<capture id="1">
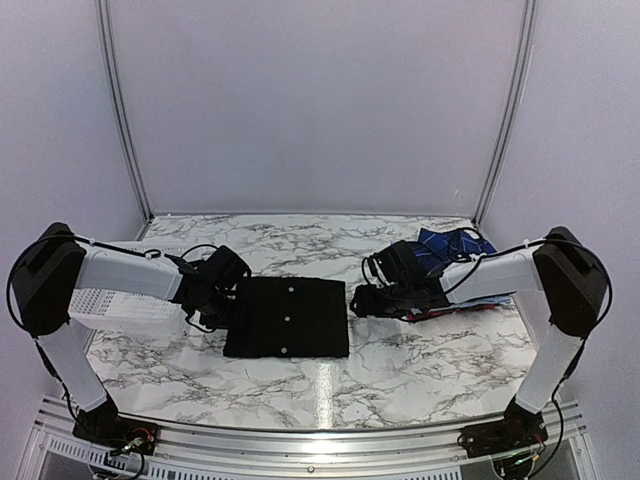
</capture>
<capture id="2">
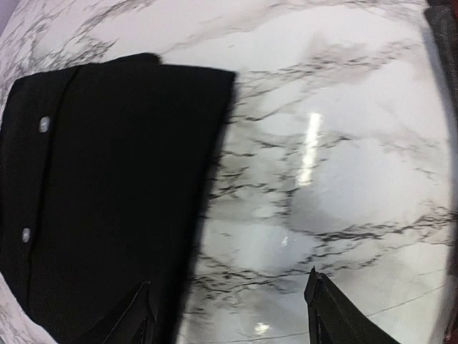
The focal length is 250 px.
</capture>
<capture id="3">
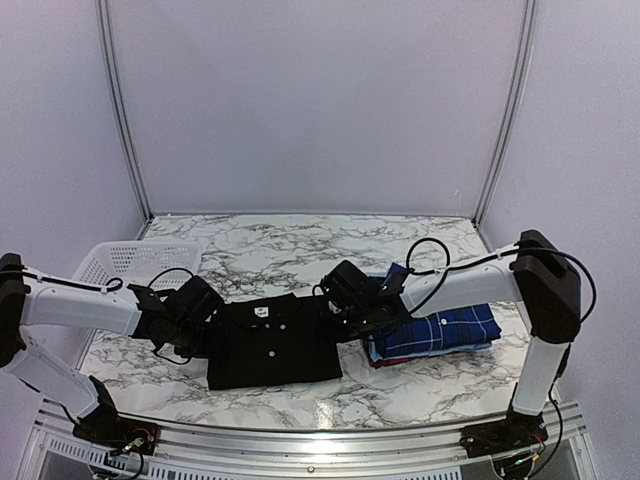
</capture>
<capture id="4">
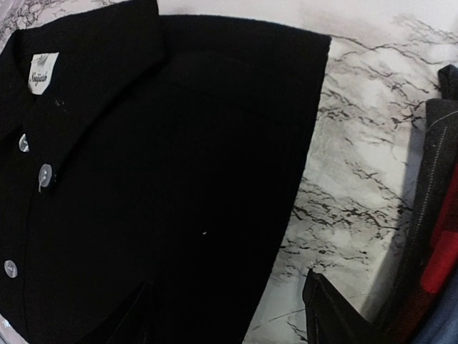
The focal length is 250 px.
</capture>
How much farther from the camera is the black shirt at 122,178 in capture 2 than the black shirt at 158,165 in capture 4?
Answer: 37 mm
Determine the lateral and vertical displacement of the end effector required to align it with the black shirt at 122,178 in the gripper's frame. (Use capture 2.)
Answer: left 61 mm, up 21 mm
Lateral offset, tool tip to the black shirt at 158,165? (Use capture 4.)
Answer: left 29 mm
